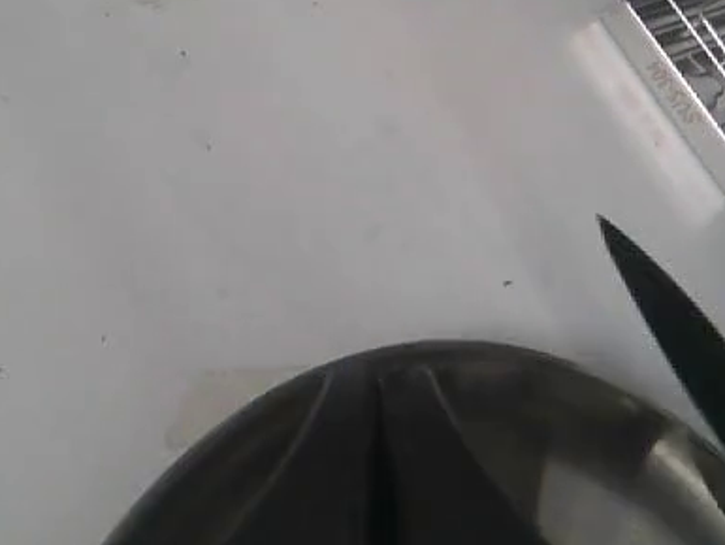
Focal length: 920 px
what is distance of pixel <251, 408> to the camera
9.9 inches.
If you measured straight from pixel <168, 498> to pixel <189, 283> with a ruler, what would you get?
2.5 inches.
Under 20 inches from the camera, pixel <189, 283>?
Yes.
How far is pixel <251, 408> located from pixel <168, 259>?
2.0 inches.
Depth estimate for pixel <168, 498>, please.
9.1 inches.
